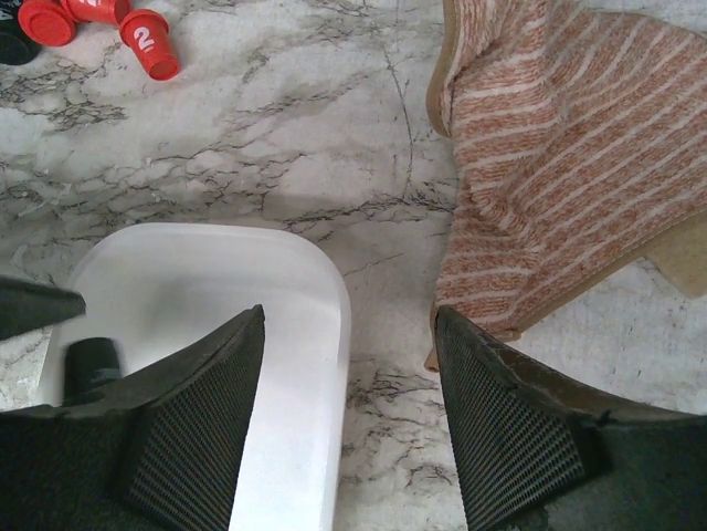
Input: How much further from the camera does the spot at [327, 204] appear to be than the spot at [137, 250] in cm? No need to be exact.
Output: 5
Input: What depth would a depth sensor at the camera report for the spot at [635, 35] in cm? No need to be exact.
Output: 25
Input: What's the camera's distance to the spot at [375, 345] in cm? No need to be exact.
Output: 27
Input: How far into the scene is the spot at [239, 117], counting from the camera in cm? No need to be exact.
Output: 33
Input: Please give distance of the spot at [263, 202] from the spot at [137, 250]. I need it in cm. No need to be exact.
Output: 9
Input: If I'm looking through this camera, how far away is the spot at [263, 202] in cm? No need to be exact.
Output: 31
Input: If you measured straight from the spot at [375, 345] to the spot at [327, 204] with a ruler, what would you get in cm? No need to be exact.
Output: 10
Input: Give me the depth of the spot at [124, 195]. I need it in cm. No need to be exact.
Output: 32
